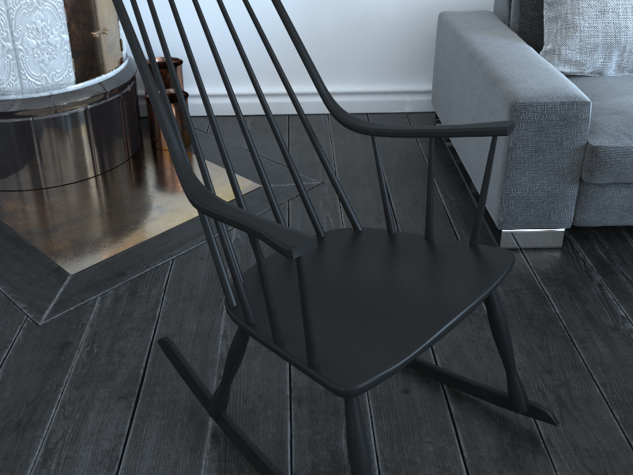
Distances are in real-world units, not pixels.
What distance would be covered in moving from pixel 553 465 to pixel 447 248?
1.56 ft

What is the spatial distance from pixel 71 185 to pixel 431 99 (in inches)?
58.3

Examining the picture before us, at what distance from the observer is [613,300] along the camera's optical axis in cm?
191

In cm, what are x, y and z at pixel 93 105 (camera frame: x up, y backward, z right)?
(47, -241, -79)

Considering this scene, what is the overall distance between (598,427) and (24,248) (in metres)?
1.63

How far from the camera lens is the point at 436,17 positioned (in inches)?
113

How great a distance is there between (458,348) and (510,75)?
0.82m

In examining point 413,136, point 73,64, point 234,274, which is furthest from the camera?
point 73,64

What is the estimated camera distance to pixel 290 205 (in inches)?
92.5

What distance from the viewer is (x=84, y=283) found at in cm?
197

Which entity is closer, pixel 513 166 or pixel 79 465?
pixel 79 465

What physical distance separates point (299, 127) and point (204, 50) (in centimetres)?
53

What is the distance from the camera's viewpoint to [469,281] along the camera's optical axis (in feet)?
4.31

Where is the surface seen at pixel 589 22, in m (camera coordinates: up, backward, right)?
(0.69, -2.20, 0.88)

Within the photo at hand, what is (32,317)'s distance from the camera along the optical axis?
1.84 meters

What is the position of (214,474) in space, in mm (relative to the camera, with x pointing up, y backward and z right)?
(-463, -1434, -202)

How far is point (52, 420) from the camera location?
5.07 feet

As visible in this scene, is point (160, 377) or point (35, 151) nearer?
point (160, 377)

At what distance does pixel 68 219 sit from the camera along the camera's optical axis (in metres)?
2.27

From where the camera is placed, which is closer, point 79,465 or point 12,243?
point 79,465

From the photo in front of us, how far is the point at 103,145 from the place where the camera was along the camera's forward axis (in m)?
2.51

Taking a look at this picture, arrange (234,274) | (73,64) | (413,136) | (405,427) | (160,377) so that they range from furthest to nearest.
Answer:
(73,64), (160,377), (405,427), (413,136), (234,274)

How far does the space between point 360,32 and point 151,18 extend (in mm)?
885
